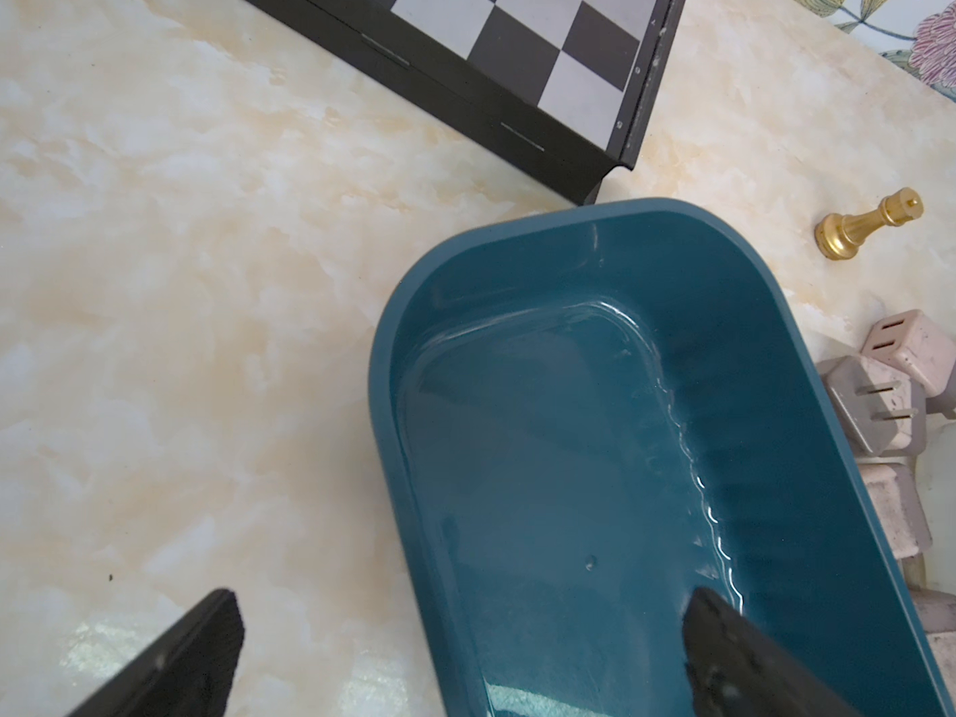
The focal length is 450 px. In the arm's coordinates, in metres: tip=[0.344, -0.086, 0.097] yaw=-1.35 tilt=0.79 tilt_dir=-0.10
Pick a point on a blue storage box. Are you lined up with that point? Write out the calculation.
Blue storage box: pixel (616, 455)
Spot straight below the gripper: (435, 591)
Offset right in the image ≈ 0.099 m
Offset up in the image ≈ 0.038 m
Image right, in the arm's axes = (cos(yaw), sin(yaw)) = (cos(-1.35), sin(-1.35)) = (0.219, -0.976)
Image up, in the arm's axes = (-sin(yaw), cos(yaw)) = (0.976, 0.219)
Move = offset right * image right + offset up * image up = 0.099 * (0.219, -0.976) + 0.038 * (0.976, 0.219) = (0.059, -0.088) m
Goal = tip + move = (0.344, -0.086) + (0.059, -0.088) = (0.403, -0.174) m
Length of the move = sqrt(0.059^2 + (-0.088)^2) = 0.106 m
Lined up (within 0.02 m)? 0.106 >= 0.02, so no
